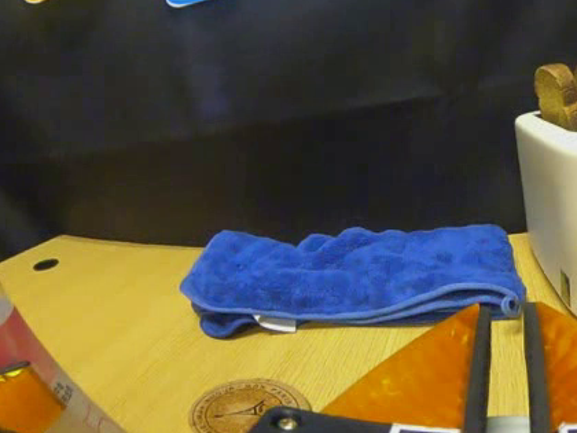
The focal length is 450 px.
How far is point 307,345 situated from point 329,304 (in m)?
0.046

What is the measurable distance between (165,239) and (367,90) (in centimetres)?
38.9

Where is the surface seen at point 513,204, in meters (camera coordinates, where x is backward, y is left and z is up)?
(-0.416, -0.232, 0.010)

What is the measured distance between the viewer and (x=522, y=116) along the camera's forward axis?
35.4 centimetres

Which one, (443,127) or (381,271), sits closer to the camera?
(381,271)

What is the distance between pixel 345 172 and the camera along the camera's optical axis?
47.1 cm

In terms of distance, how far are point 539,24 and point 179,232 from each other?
54.4cm

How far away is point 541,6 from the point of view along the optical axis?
33.1 cm

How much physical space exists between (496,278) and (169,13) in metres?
0.493

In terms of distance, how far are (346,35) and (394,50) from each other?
0.179 feet

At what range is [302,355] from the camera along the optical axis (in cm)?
34.0

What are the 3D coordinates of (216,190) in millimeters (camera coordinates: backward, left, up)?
(-553, 92, 32)

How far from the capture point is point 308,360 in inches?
13.01

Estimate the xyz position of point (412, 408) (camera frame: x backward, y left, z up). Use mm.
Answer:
(-94, -23, -53)

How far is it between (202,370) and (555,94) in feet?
1.253

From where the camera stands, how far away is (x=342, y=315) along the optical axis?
359 millimetres

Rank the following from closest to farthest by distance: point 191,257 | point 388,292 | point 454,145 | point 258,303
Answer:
1. point 388,292
2. point 258,303
3. point 454,145
4. point 191,257

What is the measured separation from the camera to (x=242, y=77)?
0.477 m

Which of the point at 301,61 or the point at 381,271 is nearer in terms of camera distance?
the point at 381,271

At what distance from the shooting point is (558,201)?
0.813 feet

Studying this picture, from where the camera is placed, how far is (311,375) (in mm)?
311

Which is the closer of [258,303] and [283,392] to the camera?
[283,392]

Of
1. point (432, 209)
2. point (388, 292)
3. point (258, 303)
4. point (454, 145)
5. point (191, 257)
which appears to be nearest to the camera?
point (388, 292)
